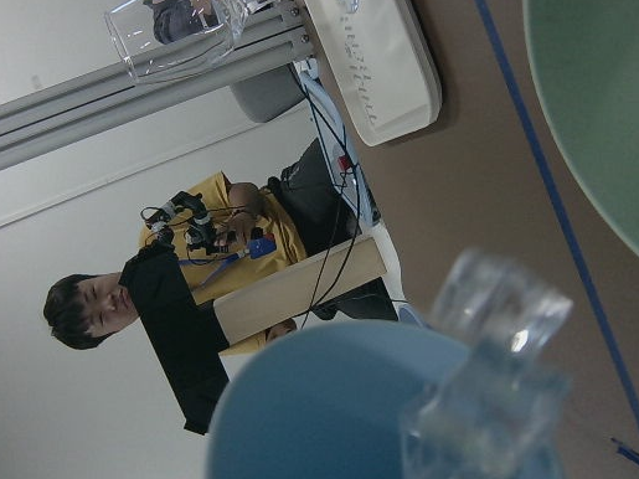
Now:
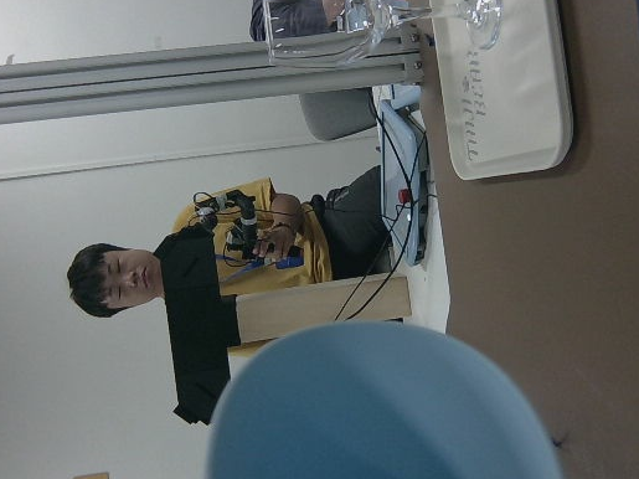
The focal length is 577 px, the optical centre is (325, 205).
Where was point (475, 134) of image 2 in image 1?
[369, 99]
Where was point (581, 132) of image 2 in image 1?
[447, 83]
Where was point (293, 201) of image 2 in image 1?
[249, 188]
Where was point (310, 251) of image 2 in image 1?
[280, 234]
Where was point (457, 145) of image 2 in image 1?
[357, 113]
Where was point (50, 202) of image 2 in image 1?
[15, 252]
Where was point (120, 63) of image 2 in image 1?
[1, 116]
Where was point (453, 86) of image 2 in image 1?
[339, 54]
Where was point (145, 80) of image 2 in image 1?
[32, 125]
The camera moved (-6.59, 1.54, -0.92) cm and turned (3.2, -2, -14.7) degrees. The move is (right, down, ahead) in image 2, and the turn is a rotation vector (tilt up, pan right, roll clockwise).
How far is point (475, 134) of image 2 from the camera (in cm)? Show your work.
In image 1: (369, 99)
Lens distortion: small
Without the rotation = (369, 99) rotated by (-3.2, 2, 14.7) degrees = (410, 148)
Shift in x = 410 - 475 = -65 px
Pixels from centre = 410 - 325 = 85 px
Depth = (focal length · move right - pixels from centre · move ahead) / shift = (577 · (-6.59) - 85 · (-0.92)) / (-65) = (-3802.43 - (-78.2)) / (-65) = -3724.23 / (-65) = 57.3 cm
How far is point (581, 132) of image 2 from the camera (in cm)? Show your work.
In image 1: (447, 83)
Lens distortion: small
Without the rotation = (447, 83) rotated by (-3.2, 2, 14.7) degrees = (490, 152)
Shift in x = 490 - 581 = -91 px
Pixels from centre = 490 - 325 = 165 px
Depth = (focal length · move right - pixels from centre · move ahead) / shift = (577 · (-6.59) - 165 · (-0.92)) / (-91) = (-3802.43 - (-151.8)) / (-91) = -3650.63 / (-91) = 40.1 cm
